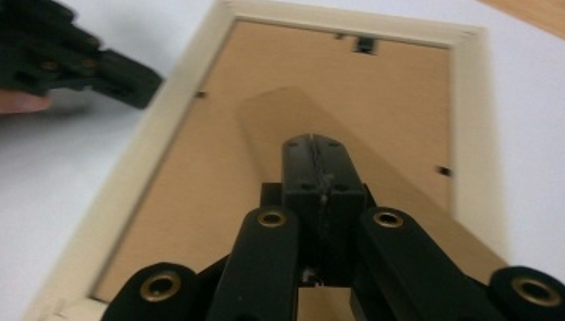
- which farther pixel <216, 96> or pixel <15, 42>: pixel <216, 96>
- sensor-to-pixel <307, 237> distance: 8.0 cm
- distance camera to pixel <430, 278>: 5.7 cm
